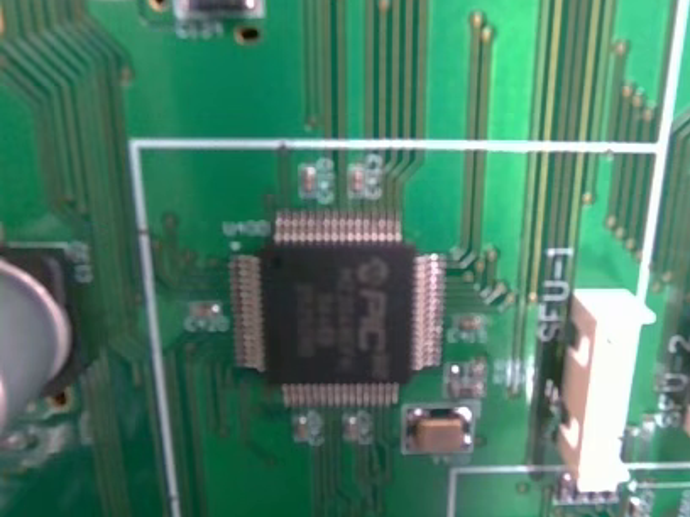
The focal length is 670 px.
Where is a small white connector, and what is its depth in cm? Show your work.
Pixel: (599, 375)
Edge pixels: (590, 493), (615, 290)
Size in the image = √((615 - 590)² + (493 - 290)²) = 205 px
Physical size ≈ 1.4 cm
Depth = focal length · physical size / size in the image = 670 · 1.4 / 205 = 4.6 cm
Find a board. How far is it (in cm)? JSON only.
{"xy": [533, 53], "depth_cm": 3.8}
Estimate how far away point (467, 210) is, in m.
0.041
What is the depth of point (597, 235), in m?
0.042
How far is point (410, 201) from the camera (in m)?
0.041
